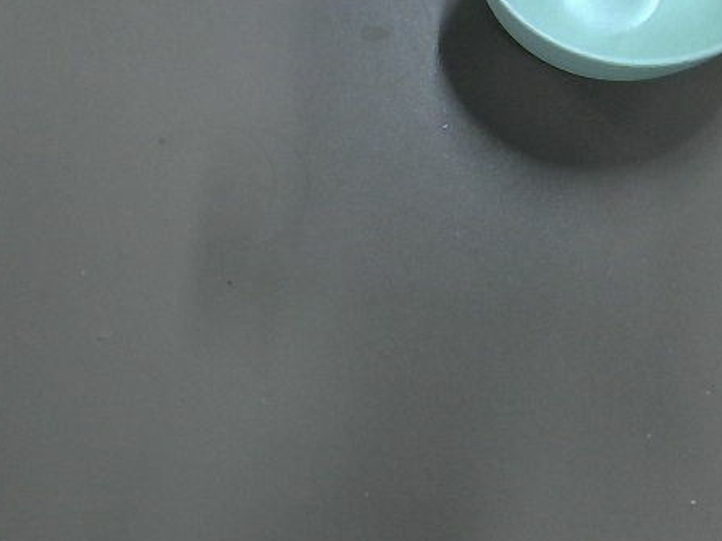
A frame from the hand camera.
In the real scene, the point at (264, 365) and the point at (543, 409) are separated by one hundred twenty-one millimetres, point to point.
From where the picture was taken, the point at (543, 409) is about three hundred eighteen millimetres away.
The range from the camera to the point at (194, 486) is three hundred twenty-one millimetres.
